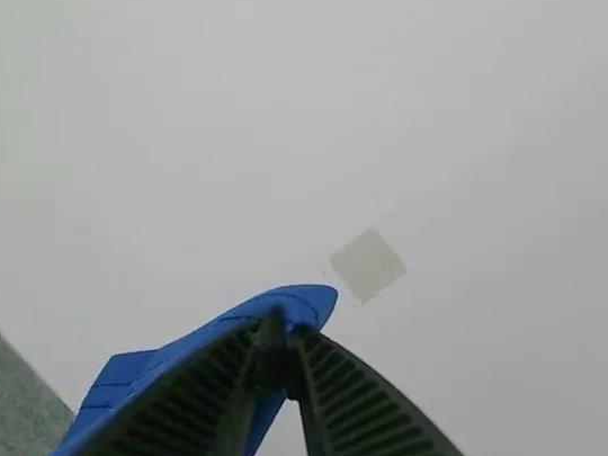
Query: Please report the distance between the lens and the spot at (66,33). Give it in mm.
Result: roughly 571 mm
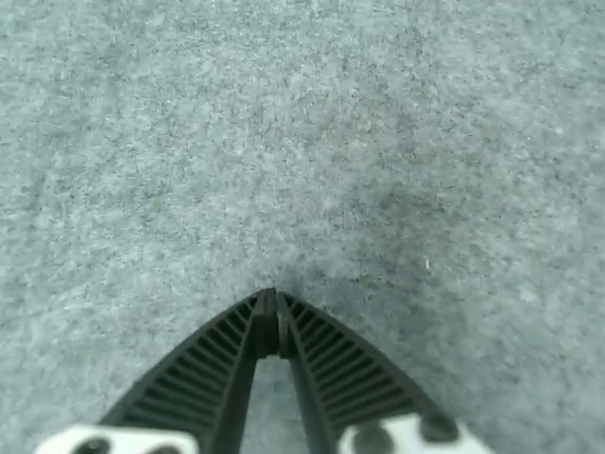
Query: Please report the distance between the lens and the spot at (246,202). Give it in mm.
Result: roughly 167 mm
